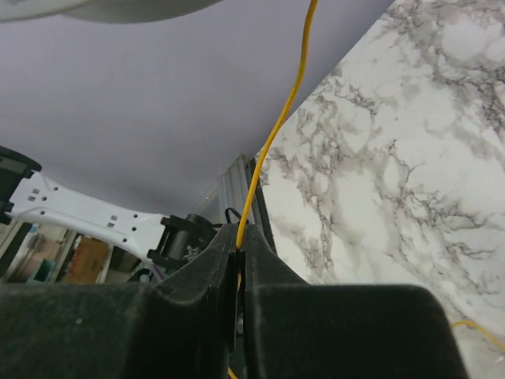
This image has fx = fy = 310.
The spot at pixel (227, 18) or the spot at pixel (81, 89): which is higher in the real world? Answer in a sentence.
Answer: Of the spot at pixel (227, 18) and the spot at pixel (81, 89), the spot at pixel (81, 89) is higher.
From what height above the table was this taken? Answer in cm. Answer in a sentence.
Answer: The lens's height over the table is 28.2 centimeters.
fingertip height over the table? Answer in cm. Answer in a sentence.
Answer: To bring its tips level with the table, the hand must descend 20.7 centimeters.
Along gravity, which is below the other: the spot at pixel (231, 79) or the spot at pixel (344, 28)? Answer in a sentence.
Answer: Of the spot at pixel (231, 79) and the spot at pixel (344, 28), the spot at pixel (344, 28) is lower.
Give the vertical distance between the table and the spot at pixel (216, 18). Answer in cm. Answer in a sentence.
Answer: Measured up from the table, the spot at pixel (216, 18) is at 20.7 centimeters.
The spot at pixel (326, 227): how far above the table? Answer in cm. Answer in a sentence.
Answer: The spot at pixel (326, 227) is 0.0 centimeters above the table.
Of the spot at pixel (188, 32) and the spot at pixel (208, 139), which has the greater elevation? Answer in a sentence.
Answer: The one that's higher is the spot at pixel (188, 32).
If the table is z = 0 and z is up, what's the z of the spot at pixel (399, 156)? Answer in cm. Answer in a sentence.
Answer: Measured up from the table, the spot at pixel (399, 156) is at 0.0 centimeters.
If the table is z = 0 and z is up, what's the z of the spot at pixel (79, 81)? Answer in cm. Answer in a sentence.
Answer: The spot at pixel (79, 81) is 34.6 centimeters above the table.
